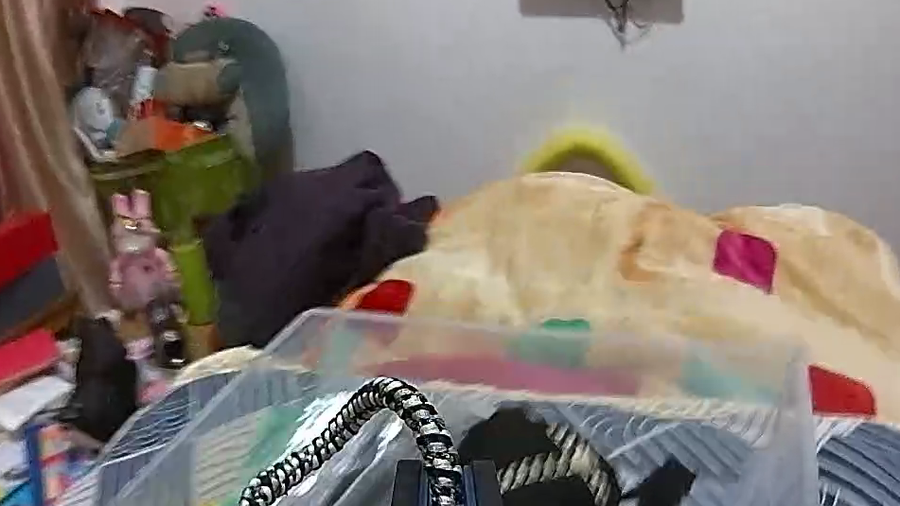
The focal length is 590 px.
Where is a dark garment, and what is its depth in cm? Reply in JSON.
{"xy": [313, 234], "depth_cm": 73.6}
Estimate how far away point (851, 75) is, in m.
1.068
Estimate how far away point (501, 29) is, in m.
1.385
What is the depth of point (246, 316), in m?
0.762
